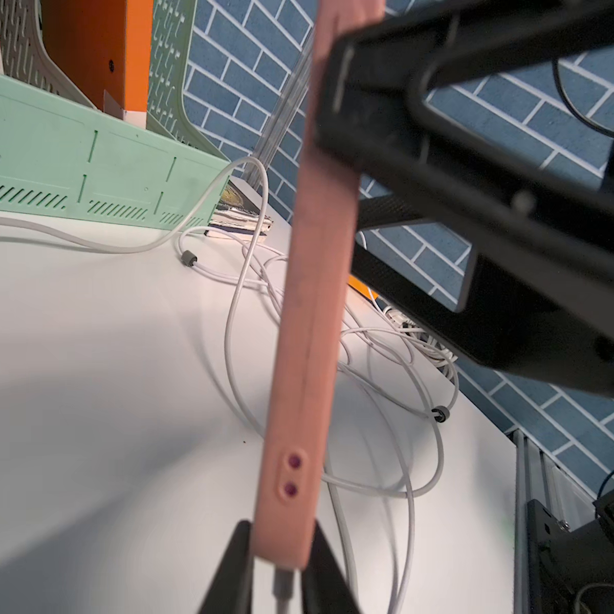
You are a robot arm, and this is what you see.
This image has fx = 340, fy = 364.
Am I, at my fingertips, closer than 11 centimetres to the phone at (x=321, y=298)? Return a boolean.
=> true
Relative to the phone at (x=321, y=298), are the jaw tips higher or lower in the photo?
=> lower
